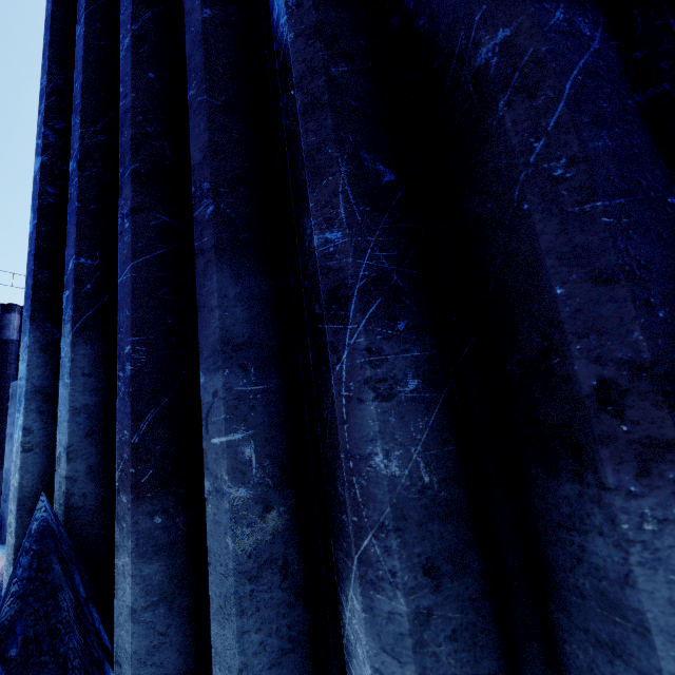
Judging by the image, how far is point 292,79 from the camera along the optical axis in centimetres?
108

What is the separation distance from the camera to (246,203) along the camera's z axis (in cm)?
121

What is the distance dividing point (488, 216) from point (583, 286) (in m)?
0.27

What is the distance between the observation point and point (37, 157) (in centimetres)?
215

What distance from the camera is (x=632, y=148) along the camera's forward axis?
670mm

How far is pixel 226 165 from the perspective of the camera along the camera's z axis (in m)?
1.23

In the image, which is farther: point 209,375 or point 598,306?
point 209,375

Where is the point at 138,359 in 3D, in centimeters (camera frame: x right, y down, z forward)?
(-78, 9, 133)

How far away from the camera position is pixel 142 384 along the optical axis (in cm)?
131

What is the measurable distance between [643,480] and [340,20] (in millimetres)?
1411

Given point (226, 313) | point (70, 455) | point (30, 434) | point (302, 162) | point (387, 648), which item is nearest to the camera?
point (387, 648)

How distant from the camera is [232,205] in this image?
120cm

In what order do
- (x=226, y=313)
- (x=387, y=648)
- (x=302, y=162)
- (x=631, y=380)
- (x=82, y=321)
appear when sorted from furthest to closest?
(x=82, y=321)
(x=226, y=313)
(x=302, y=162)
(x=387, y=648)
(x=631, y=380)

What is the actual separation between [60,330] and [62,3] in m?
2.43

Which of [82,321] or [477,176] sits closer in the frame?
[477,176]

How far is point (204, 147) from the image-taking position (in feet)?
4.10

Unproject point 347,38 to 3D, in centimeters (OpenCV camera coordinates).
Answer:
(3, -93, 105)

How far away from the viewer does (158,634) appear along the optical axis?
3.73 ft

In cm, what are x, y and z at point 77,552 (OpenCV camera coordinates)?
(-108, 89, 140)

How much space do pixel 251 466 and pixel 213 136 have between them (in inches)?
46.2

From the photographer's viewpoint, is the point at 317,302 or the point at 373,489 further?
the point at 317,302

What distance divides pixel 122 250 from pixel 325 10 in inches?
46.1

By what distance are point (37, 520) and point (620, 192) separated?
6.70ft
